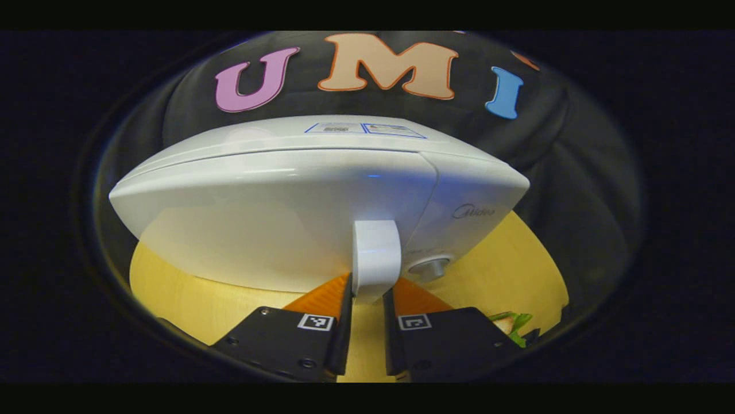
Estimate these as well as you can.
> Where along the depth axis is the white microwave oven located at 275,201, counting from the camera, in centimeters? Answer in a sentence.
The range from the camera to the white microwave oven located at 275,201 is 8.7 centimeters.
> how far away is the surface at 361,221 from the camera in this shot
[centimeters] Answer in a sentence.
From where the picture was taken, the surface at 361,221 is about 10.5 centimeters away.
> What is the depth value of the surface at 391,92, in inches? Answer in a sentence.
The depth of the surface at 391,92 is 16.9 inches.
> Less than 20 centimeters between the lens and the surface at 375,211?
yes
